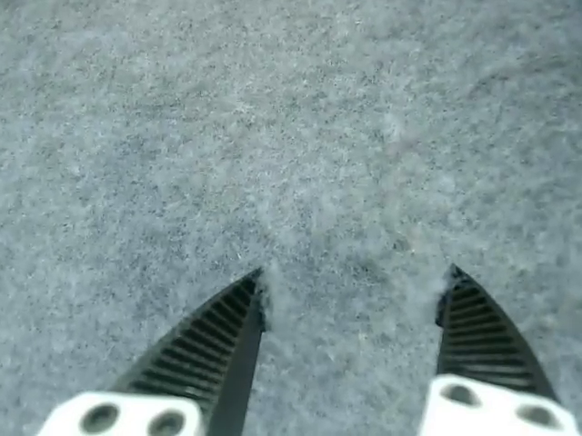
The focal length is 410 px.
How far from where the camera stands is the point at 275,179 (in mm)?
174

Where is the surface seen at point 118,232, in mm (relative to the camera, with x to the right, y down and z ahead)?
(-77, 7, 186)

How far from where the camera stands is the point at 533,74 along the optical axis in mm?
160

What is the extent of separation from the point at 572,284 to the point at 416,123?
8.0 cm

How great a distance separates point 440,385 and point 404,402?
6.7 cm

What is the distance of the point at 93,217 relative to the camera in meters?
0.19

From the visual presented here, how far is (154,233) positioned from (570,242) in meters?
0.16

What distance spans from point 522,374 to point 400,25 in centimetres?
15.1

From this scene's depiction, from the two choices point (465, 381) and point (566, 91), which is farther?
point (566, 91)

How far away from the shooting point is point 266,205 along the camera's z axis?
0.17m

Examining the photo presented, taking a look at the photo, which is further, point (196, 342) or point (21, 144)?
point (21, 144)

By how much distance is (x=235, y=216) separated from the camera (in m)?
0.17

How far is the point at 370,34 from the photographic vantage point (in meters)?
0.18

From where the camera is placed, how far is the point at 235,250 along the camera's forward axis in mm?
169

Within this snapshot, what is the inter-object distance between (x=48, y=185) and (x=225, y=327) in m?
0.15

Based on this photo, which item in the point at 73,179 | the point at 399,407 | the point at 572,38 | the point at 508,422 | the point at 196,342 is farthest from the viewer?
the point at 73,179

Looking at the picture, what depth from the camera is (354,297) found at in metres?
0.15

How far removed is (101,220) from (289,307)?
0.10m

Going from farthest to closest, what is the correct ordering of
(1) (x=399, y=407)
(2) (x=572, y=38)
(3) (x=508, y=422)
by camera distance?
1. (2) (x=572, y=38)
2. (1) (x=399, y=407)
3. (3) (x=508, y=422)

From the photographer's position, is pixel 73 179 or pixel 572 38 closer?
pixel 572 38

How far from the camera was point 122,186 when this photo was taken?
19.3 centimetres

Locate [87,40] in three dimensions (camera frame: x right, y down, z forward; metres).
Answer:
(-0.112, -0.098, 0.228)

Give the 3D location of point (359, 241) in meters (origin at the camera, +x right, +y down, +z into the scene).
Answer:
(0.027, 0.009, 0.157)
